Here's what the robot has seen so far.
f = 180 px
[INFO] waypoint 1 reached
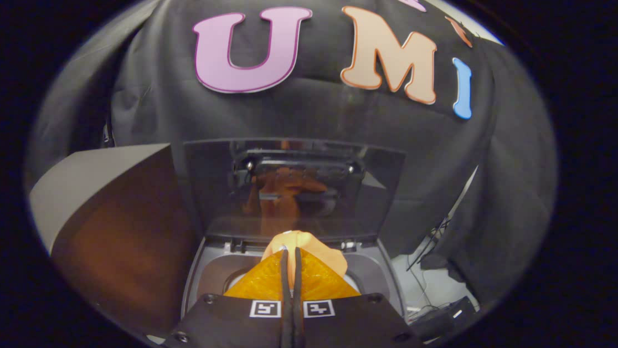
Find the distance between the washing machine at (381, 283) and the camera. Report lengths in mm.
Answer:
270
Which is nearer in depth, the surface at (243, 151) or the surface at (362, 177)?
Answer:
surface at (243, 151)
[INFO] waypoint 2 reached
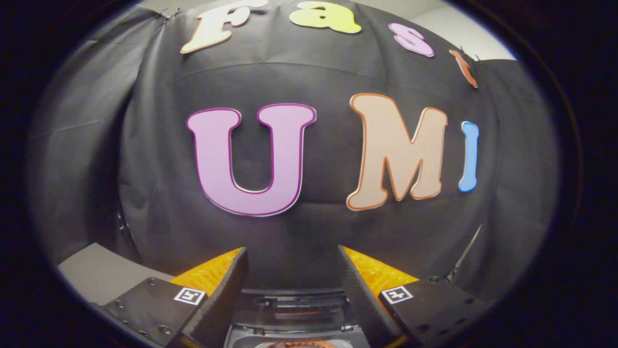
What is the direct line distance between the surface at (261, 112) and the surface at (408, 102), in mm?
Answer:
370
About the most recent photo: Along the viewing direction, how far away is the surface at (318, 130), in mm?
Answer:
372
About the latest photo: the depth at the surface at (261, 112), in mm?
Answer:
363
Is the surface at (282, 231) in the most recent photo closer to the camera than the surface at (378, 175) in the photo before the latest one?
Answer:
No
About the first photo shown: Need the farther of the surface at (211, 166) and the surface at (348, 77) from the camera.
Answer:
surface at (348, 77)
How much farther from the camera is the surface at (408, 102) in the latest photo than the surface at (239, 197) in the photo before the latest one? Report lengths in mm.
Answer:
119
